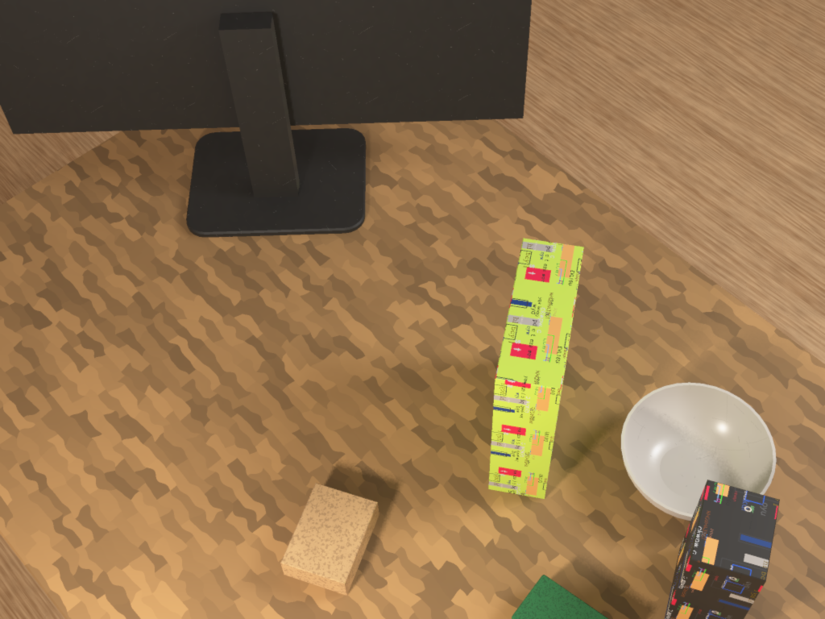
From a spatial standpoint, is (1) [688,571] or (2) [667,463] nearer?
(1) [688,571]

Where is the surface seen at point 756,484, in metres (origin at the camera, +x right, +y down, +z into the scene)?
(0.349, 0.177, 1.171)

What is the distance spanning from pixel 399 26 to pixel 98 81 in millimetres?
348

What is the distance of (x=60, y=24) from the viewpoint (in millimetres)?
1239

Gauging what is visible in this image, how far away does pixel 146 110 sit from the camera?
134.5cm

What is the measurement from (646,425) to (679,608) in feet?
0.681

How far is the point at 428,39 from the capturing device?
1264mm

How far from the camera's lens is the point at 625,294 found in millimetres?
1348

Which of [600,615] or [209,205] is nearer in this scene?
[600,615]

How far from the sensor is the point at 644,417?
3.995 ft

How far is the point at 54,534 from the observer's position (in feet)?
3.920

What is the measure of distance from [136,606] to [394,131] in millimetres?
684

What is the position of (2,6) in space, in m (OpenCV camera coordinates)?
(-0.431, -0.319, 1.217)

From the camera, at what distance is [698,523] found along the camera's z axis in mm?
1017

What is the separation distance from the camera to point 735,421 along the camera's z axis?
121.4 cm

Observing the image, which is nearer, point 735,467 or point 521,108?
point 735,467

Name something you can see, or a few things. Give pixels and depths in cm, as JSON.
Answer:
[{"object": "bowl", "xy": [694, 446], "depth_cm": 122.8}]

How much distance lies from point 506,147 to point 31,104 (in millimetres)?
580
